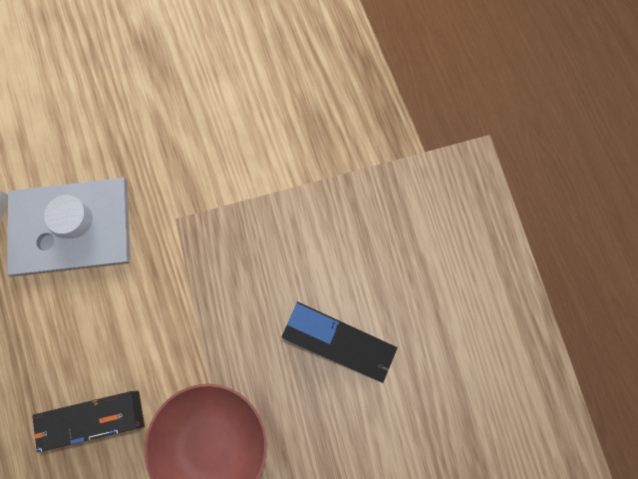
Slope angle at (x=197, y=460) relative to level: 0 deg
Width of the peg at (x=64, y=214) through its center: 51 mm
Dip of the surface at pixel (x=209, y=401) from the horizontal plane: 39 deg
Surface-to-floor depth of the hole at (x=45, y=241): 11 mm
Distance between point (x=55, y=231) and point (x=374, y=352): 430 mm
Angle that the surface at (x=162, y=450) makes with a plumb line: 45 deg
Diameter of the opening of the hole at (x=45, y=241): 24 mm
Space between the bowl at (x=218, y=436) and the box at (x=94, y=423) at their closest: 16 mm
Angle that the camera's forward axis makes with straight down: 13 deg
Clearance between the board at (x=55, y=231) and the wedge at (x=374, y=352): 226 mm
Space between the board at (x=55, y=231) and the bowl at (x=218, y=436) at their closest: 184 mm
